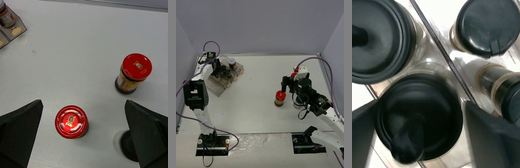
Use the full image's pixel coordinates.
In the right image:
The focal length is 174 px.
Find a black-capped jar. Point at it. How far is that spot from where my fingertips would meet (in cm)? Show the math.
Where the fingertips would meet: pixel (421, 103), depth ≈ 14.9 cm
Black-capped jar: pixel (419, 129), depth ≈ 9.5 cm
Ahead = object depth - fingertip depth = 9.5 - 14.9 = -5.4 cm
Right of the fingertips ≈ 0.0 cm
Down from the fingertips ≈ 0.8 cm
Distance = √(ahead² + right² + down²) = √((-5.4)² + 0.0² + 0.8²) = 5.5 cm
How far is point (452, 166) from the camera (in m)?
0.244
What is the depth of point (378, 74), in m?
0.111
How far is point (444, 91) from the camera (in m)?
0.112
